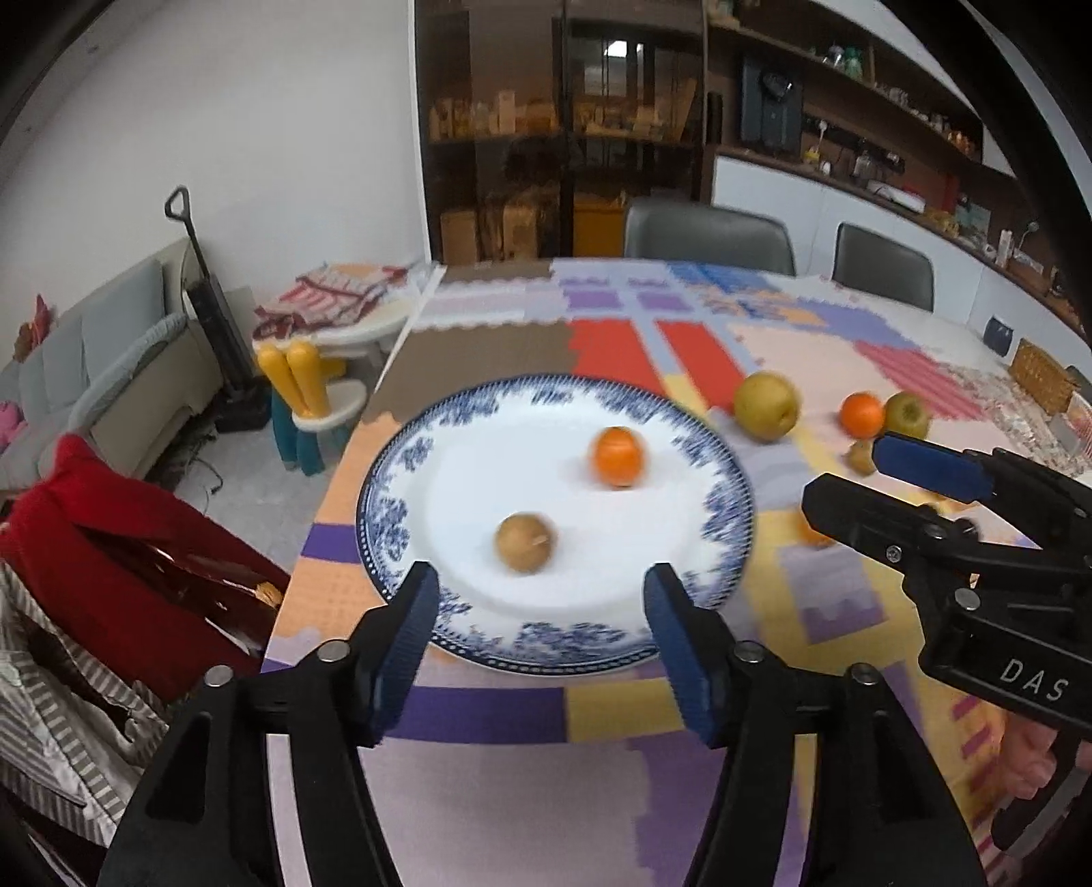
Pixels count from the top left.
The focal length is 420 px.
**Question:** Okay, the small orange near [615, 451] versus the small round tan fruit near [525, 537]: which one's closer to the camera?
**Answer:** The small round tan fruit.

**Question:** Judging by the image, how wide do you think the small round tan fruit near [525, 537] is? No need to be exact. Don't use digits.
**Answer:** Three centimetres.

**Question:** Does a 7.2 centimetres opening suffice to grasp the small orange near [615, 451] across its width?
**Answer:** Yep.

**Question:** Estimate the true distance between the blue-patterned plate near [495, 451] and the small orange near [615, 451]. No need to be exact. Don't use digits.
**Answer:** Eight centimetres.

